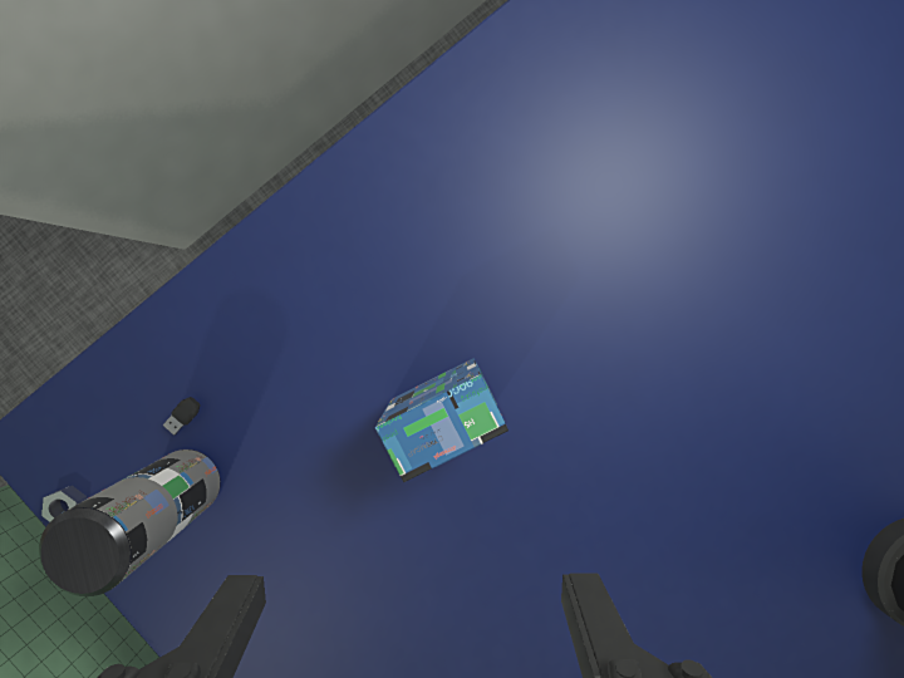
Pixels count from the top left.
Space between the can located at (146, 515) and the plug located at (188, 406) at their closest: 1.3 cm
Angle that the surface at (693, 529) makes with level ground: 0 degrees
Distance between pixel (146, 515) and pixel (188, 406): 11.1 cm
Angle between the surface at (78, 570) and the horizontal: 0 degrees
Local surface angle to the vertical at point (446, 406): 90 degrees
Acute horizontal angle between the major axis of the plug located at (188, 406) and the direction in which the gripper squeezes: 48 degrees
